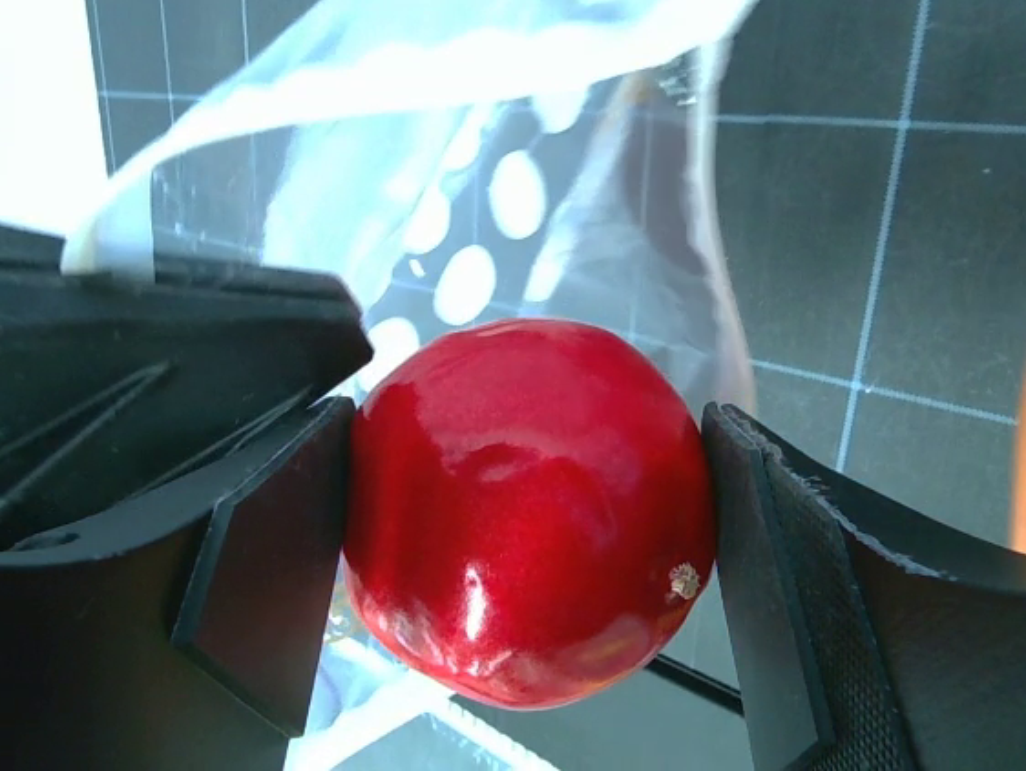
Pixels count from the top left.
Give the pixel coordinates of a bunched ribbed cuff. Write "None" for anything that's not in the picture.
None
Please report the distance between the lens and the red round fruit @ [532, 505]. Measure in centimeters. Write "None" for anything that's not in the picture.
11.2cm
